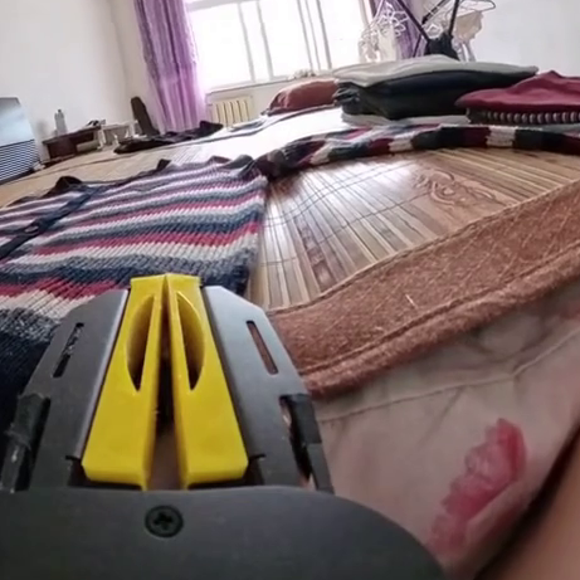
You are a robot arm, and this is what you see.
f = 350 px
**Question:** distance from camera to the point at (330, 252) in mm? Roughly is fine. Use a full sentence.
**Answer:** The point at (330, 252) sits 217 millimeters from the camera.

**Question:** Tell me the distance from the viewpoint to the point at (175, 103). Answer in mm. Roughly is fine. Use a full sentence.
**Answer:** From the lens, the point at (175, 103) is about 3476 millimeters away.

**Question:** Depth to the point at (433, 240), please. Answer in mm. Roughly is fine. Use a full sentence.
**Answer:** As far as I can tell, the point at (433, 240) is 174 millimeters from the camera.

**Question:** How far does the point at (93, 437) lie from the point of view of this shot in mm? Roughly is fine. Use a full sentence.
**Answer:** The point at (93, 437) has a depth from the camera of 59 millimeters.

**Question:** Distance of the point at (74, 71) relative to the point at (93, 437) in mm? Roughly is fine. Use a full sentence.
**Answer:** The straight-line distance between the point at (93, 437) and the point at (74, 71) is 3433 millimeters.

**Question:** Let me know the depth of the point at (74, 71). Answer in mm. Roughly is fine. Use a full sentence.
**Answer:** Looking through the camera, the point at (74, 71) is about 2299 millimeters away.

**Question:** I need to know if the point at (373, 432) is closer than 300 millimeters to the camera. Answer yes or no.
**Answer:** yes

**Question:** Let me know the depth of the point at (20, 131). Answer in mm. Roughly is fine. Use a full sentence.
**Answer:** The distance from the camera to the point at (20, 131) is 1648 millimeters.

